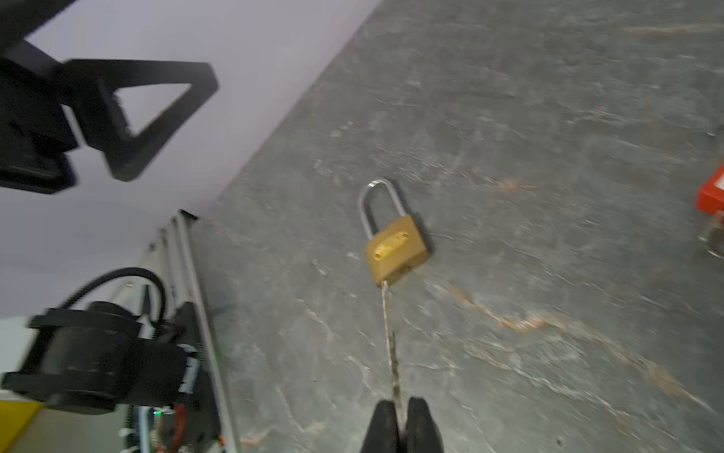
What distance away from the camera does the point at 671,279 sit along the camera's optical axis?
7.98 inches

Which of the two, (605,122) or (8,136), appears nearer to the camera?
(8,136)

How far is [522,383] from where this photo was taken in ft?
0.758

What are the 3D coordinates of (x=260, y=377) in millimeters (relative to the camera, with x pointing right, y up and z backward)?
(-102, -146, -384)

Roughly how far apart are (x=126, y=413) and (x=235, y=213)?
0.277 metres

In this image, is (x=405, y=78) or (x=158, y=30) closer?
(x=405, y=78)

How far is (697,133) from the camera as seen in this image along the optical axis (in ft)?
0.736

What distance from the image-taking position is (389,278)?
325 millimetres

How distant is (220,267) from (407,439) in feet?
1.615

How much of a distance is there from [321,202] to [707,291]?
366 millimetres

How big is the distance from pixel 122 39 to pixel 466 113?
1.577ft

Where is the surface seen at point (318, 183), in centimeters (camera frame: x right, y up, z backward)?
(-5.4, 5.3, -46.9)

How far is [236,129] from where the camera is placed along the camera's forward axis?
637 millimetres

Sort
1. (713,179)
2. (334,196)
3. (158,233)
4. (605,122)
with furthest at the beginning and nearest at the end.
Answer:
1. (158,233)
2. (334,196)
3. (605,122)
4. (713,179)

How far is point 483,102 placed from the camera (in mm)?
356

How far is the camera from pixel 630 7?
296 millimetres

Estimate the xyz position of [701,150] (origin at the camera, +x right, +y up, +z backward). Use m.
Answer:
(0.233, 0.049, -0.219)

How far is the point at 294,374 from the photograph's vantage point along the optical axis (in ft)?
1.174

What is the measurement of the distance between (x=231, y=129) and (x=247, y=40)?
0.456 feet

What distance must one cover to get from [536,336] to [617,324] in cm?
5.0

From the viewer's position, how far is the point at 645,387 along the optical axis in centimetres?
19.1

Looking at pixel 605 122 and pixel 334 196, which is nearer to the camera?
pixel 605 122

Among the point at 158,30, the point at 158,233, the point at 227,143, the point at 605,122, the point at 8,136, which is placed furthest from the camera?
the point at 158,233
